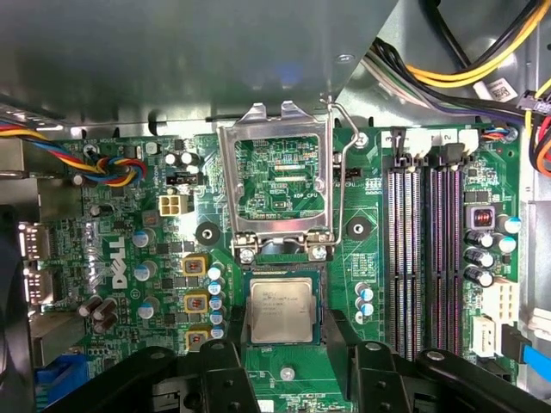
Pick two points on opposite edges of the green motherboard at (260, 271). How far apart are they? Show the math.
Physical size ≈ 20.4 cm
Opposite edges: (56, 277), (464, 266)
Size in the image = √((464 − 56)² + (277 − 266)²) = 408 px
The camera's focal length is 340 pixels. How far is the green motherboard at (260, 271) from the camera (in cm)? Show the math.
Distance from the camera = focal length × physical size / size in the image = 340 × 20.4 / 408 = 17.0 cm
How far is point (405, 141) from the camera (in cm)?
15.6
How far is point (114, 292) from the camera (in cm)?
17.3
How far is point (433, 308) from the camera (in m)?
0.166
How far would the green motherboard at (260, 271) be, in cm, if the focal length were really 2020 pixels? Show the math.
Distance from the camera = focal length × physical size / size in the image = 2020 × 20.4 / 408 = 101.0 cm
